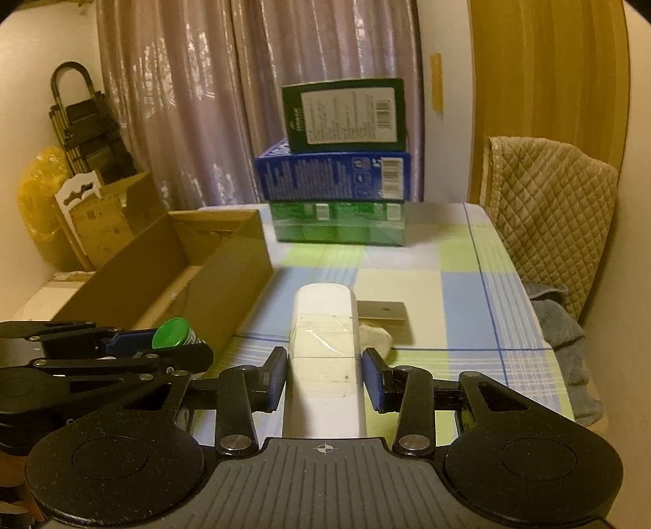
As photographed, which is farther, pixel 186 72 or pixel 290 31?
pixel 186 72

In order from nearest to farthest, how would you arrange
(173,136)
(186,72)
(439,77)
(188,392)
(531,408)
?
(531,408) < (188,392) < (439,77) < (186,72) < (173,136)

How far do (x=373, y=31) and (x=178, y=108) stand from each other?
111.5 cm

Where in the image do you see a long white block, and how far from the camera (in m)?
[324, 326], 0.150 m

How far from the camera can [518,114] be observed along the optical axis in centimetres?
51.9

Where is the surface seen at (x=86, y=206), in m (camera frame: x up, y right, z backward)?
(0.335, -1.065, -1.019)

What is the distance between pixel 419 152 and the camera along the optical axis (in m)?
1.36

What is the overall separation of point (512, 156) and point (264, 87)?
1212 millimetres

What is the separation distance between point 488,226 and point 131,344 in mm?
674

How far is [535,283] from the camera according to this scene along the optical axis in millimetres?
677

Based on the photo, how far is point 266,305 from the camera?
19.07 inches

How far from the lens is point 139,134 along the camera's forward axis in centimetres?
150.8

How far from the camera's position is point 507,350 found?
353 mm

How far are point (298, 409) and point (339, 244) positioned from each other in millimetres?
497

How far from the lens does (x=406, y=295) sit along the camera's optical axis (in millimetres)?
465

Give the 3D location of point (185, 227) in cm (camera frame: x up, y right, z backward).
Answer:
(10.4, -26.8, -53.4)

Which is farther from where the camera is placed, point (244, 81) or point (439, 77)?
point (244, 81)

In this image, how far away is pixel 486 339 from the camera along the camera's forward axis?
37.4 centimetres
